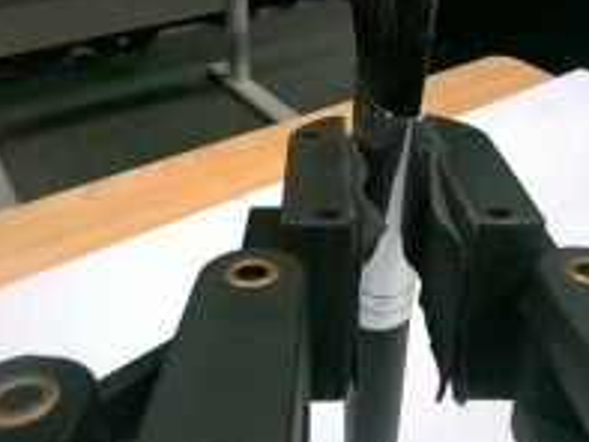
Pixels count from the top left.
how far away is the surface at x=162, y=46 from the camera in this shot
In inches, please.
93.4
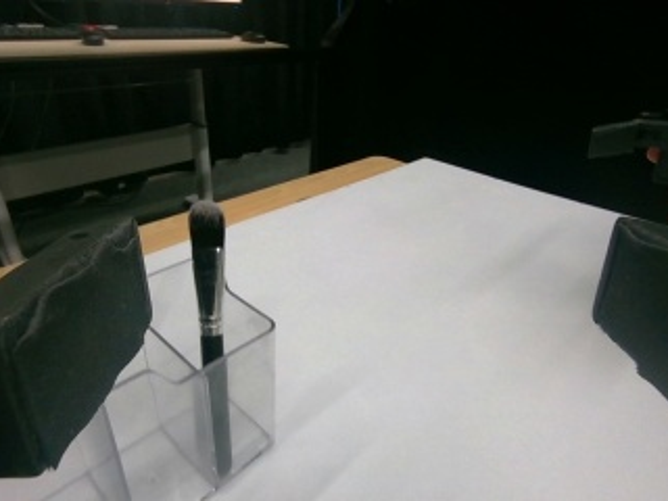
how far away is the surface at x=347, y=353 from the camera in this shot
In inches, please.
13.2
